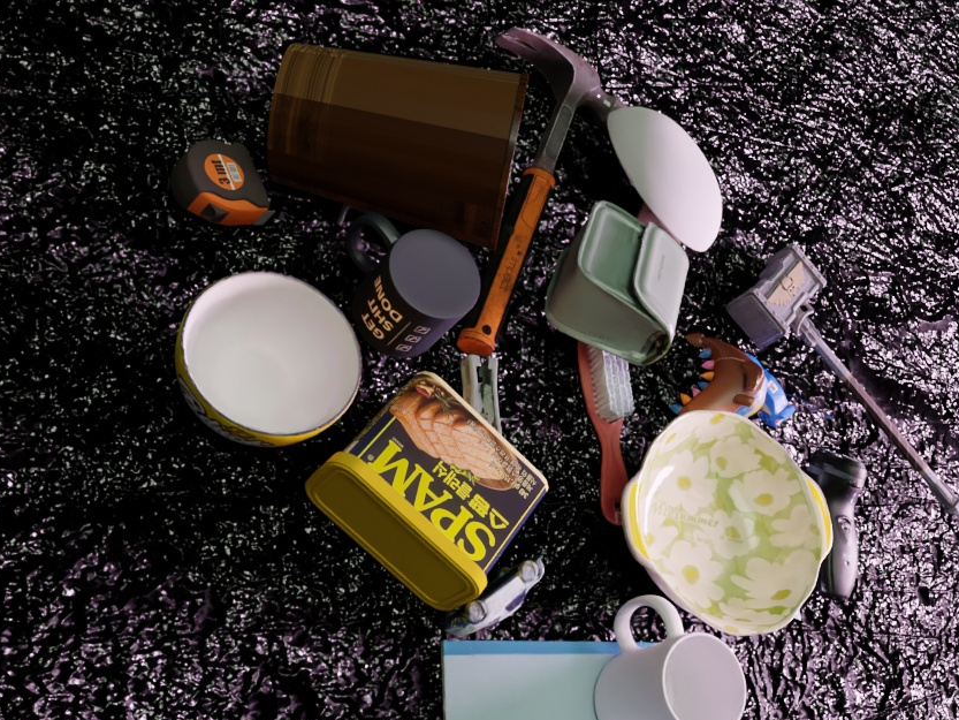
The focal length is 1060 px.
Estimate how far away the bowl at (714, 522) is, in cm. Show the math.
Endpoints: (642, 460), (815, 589)
Actual size ~ 18.0 cm
Apparent size = sqrt((815 - 642)**2 + (589 - 460)**2) = 216 px
Depth = focal length * actual size / apparent size = 1060 * 18.0 / 216 = 88.3 cm
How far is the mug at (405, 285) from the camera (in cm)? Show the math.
Endpoints: (384, 218), (384, 354)
Actual size ~ 10.1 cm
Apparent size = 354 - 218 = 136 px
Depth = focal length * actual size / apparent size = 1060 * 10.1 / 136 = 78.7 cm
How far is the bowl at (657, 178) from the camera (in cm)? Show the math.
Endpoints: (613, 109), (706, 249)
Actual size ~ 15.2 cm
Apparent size = sqrt((706 - 613)**2 + (249 - 109)**2) = 168 px
Depth = focal length * actual size / apparent size = 1060 * 15.2 / 168 = 95.9 cm
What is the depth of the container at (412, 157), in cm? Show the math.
Endpoints: (268, 118), (511, 164)
Actual size ~ 18.3 cm
Apparent size = sqrt((511 - 268)**2 + (164 - 118)**2) = 247 px
Depth = focal length * actual size / apparent size = 1060 * 18.3 / 247 = 78.5 cm
